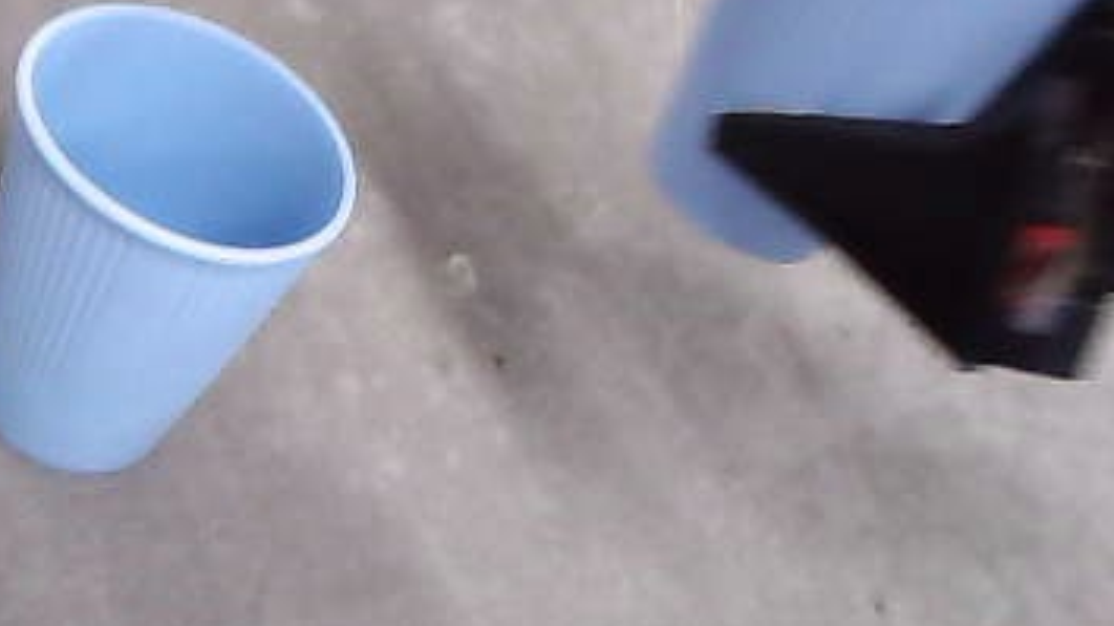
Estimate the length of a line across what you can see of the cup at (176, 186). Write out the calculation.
Actual span ≈ 11.8 cm
Edge pixels: (134, 461), (203, 19)
Span in pixels = sqrt((203 - 134)^2 + (461 - 19)^2) = 447 px
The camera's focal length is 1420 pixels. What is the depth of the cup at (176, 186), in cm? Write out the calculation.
Distance = focal length * actual span / span in pixels = 1420 * 11.8 / 447 = 37.5 cm
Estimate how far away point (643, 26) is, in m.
0.699
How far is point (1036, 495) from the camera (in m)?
0.612
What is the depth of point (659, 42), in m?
0.698
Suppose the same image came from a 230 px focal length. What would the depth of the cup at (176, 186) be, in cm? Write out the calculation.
Distance = focal length * actual span / span in pixels = 230 * 11.8 / 447 = 6.1 cm
